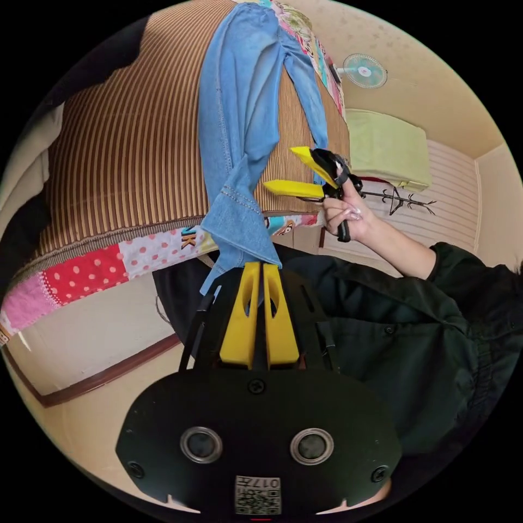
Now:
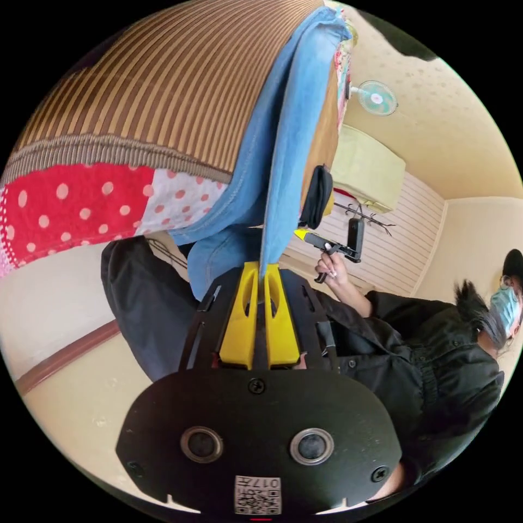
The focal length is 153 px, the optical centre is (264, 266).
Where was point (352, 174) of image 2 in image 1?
[376, 157]
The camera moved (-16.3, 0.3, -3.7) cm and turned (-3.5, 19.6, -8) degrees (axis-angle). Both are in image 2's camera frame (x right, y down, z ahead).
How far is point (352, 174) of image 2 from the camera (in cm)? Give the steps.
Match in image 1: (376, 157)
Lens distortion: too large to triangulate
Estimated depth ≈ 190.8 cm
